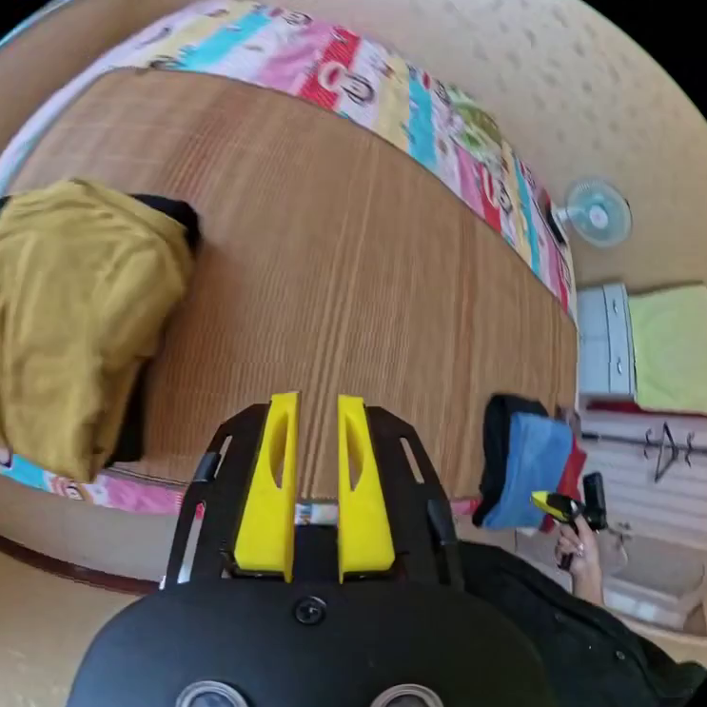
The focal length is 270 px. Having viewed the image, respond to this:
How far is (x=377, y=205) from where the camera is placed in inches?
20.85

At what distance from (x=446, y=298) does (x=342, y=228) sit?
10.98 inches

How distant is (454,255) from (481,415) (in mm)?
399

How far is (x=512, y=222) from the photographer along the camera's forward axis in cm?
88.8

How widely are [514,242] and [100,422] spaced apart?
1.18 meters

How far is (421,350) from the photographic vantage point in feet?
1.77

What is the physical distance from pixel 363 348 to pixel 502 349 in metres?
0.47

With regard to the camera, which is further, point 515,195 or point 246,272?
point 515,195

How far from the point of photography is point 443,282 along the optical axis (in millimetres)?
603

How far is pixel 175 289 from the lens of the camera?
0.832 ft

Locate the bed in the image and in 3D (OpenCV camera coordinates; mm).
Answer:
[356,249], at (8, -193, 487)

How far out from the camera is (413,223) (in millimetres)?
578

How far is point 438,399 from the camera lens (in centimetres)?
55.0

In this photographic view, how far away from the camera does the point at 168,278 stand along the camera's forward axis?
0.24 meters

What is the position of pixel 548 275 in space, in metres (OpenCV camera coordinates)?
(0.848, -0.371, 0.999)

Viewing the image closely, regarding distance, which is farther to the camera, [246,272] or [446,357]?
[446,357]

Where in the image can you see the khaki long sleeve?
[51,326]

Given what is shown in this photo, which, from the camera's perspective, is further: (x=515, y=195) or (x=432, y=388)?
(x=515, y=195)

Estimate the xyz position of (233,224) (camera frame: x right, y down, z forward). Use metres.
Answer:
(-0.182, -0.213, 0.380)
